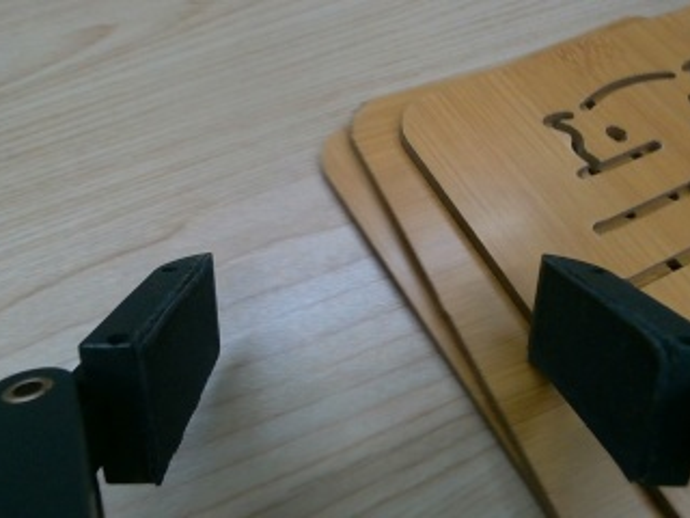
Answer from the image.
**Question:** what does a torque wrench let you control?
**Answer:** How tightly a bolt is fastened

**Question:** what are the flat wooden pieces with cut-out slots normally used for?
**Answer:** Protecting a table from hot dishes

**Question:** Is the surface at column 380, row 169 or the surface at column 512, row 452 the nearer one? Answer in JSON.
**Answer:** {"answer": "surface at column 512, row 452"}

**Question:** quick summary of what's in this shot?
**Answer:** Two black gripper fingers are over a light wood-grain surface, with a stack of thin wooden boards with cut-out patterns on the right.

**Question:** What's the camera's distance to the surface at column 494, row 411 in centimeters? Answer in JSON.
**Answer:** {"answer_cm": 10.4}

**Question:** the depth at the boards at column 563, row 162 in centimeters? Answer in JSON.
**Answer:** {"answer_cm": 13.3}

